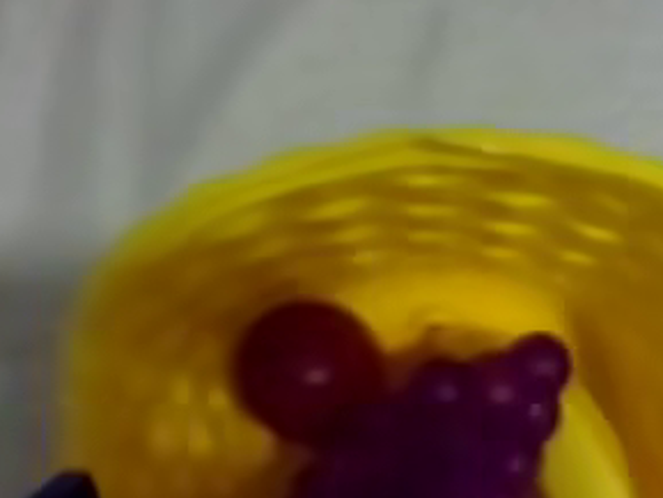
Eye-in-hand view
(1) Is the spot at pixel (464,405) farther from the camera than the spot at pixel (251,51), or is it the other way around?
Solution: The spot at pixel (251,51)
